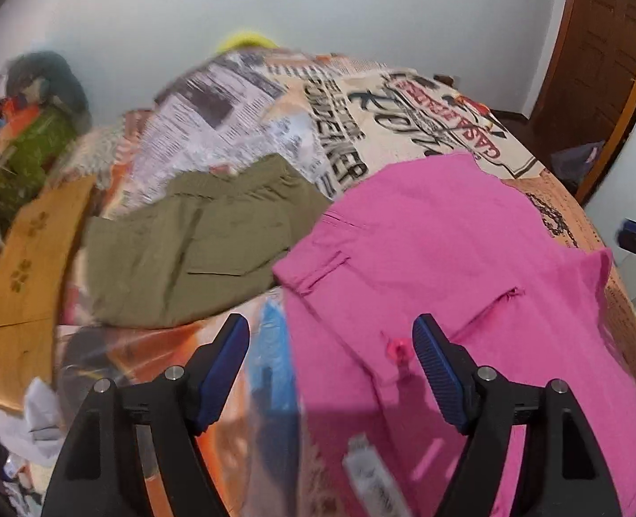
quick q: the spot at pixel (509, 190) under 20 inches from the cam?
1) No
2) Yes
2
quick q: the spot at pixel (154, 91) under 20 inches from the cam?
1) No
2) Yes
1
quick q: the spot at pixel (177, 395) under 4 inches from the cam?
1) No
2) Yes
2
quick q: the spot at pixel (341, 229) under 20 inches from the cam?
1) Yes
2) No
1
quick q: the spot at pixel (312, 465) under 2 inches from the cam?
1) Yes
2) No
2
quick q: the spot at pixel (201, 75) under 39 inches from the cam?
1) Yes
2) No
1
